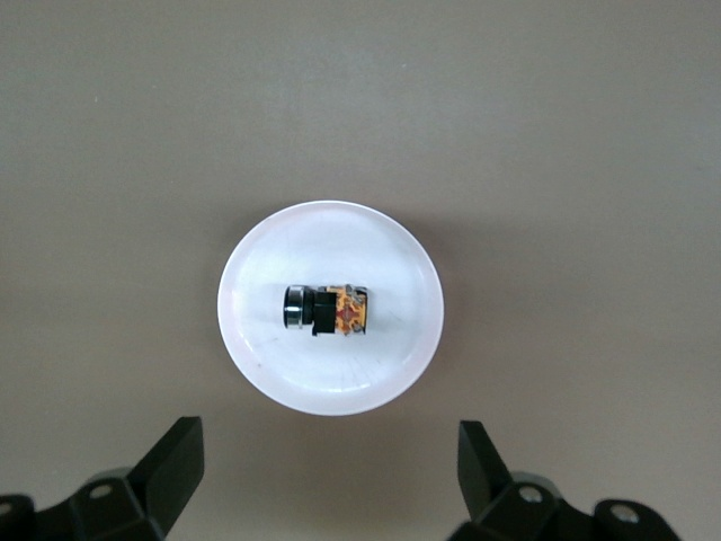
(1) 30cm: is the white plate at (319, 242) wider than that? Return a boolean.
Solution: False
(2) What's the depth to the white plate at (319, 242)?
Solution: About 35.9cm.
